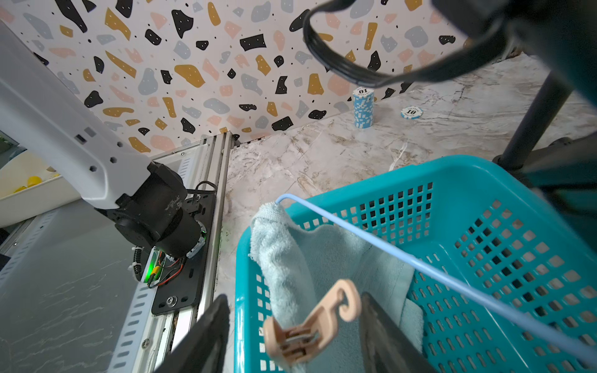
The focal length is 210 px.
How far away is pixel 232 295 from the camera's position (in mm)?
292

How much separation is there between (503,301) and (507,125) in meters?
0.302

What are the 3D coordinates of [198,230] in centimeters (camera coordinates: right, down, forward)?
(-15.7, 7.0, 34.3)

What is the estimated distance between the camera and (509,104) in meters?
0.386

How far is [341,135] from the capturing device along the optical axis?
17.76 inches

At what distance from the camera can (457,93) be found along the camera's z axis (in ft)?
1.452

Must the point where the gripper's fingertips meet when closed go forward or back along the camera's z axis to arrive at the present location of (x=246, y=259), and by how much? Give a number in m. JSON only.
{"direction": "forward", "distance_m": 0.107}

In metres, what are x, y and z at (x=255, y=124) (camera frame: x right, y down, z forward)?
(-0.107, -0.156, 0.577)

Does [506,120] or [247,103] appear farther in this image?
[247,103]

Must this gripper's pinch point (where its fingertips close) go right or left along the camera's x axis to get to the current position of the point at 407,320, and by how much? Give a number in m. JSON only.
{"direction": "right", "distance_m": 0.116}

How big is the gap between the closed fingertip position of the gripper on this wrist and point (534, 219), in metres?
0.203

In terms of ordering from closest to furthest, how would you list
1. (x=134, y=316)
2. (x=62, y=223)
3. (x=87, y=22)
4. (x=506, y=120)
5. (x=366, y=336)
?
(x=366, y=336) → (x=134, y=316) → (x=506, y=120) → (x=87, y=22) → (x=62, y=223)

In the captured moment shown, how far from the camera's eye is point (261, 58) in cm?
47.5

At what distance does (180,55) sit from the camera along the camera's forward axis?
1.485 feet

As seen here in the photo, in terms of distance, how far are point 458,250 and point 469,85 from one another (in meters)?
0.389

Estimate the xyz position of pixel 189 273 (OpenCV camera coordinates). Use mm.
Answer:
(-160, 126, 320)

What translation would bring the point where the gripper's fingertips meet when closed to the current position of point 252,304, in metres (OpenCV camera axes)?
(-0.037, 0.045, 0.084)

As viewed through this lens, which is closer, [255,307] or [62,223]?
[255,307]

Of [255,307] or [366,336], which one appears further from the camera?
[255,307]

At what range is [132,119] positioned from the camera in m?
0.528

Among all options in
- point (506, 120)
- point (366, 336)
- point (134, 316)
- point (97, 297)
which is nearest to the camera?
point (366, 336)

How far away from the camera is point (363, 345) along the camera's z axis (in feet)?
0.307

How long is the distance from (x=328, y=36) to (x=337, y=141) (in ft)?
0.735

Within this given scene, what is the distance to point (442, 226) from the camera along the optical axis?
0.250 metres

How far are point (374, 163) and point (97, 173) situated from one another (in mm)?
385

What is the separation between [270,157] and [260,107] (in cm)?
16.1

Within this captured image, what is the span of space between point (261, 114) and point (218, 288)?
1.343 feet
